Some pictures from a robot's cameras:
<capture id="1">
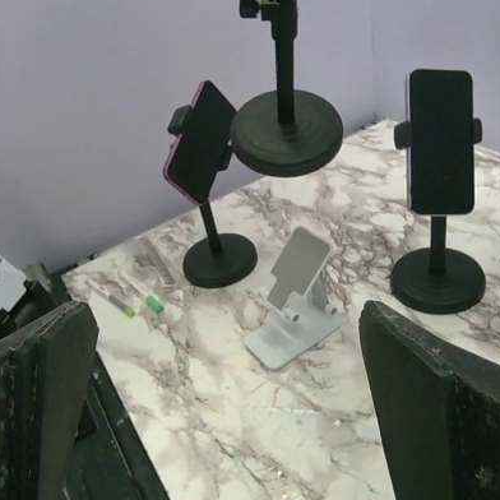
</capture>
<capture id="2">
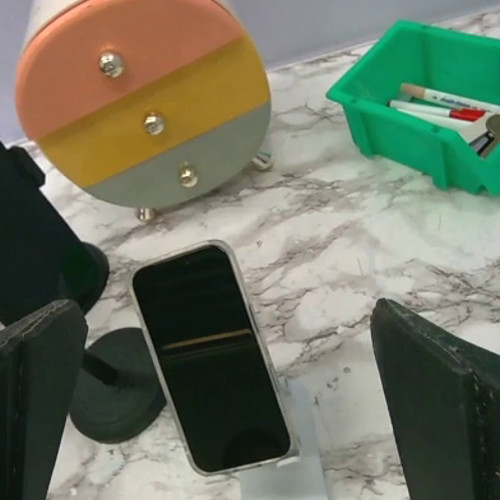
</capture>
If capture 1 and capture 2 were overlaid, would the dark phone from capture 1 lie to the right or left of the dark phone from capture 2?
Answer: right
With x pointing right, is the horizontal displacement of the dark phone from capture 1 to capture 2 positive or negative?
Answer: negative
